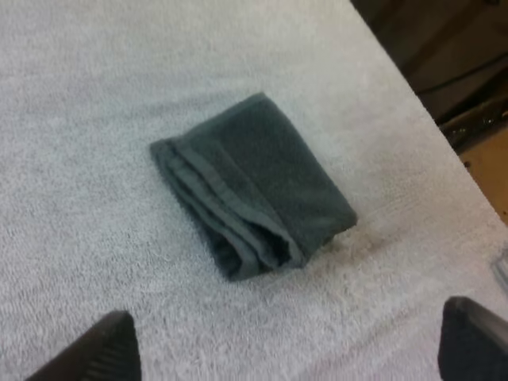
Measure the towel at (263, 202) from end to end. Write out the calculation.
Physical size ≈ 14.9 cm
Opposite edges: (212, 118), (302, 265)
Apparent size = √((302 - 212)² + (265 - 118)²) = 172 px
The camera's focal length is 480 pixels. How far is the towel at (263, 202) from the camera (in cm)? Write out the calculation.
Distance = focal length × physical size / apparent size = 480 × 14.9 / 172 = 41.6 cm
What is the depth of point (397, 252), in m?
0.512
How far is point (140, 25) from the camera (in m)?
0.485
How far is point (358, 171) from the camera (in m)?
0.540
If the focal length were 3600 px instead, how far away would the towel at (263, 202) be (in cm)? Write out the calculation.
Distance = focal length × physical size / apparent size = 3600 × 14.9 / 172 = 311.9 cm
